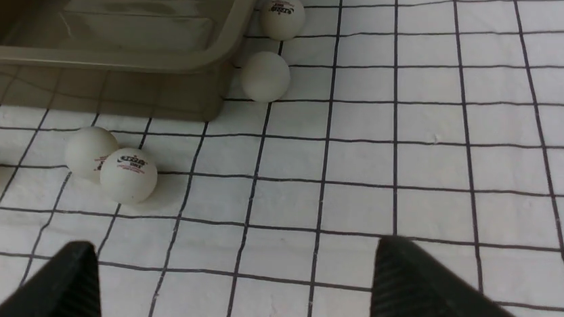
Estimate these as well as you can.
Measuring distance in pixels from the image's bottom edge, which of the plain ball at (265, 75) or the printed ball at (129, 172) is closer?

The printed ball

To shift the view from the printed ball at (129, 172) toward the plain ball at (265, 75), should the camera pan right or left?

Right

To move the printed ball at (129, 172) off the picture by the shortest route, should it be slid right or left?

Left

